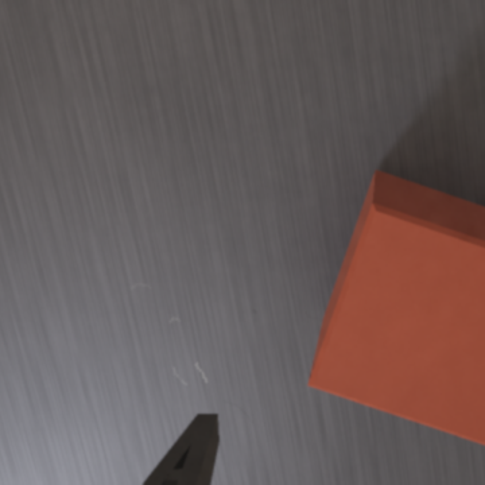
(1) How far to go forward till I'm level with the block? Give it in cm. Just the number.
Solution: 3.6
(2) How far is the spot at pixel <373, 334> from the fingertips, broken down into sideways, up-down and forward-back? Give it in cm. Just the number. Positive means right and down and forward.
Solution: [-0.9, -0.4, 3.8]
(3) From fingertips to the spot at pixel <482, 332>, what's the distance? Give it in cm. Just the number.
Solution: 4.0
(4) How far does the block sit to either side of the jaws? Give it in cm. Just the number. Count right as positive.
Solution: 0.7
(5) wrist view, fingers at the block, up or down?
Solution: up
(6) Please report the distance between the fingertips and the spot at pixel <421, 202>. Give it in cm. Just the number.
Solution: 6.8
